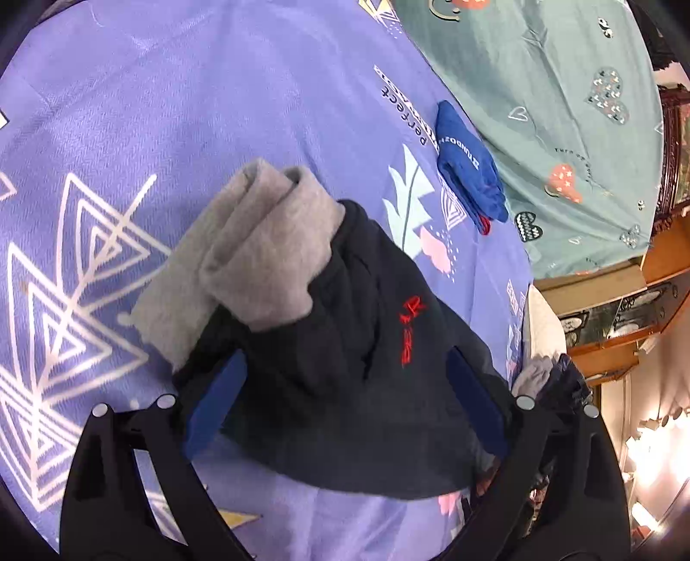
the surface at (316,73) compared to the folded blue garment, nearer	the surface at (316,73)
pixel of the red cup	not in frame
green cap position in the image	not in view
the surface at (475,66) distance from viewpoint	15.2 inches
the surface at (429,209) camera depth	13.8 inches
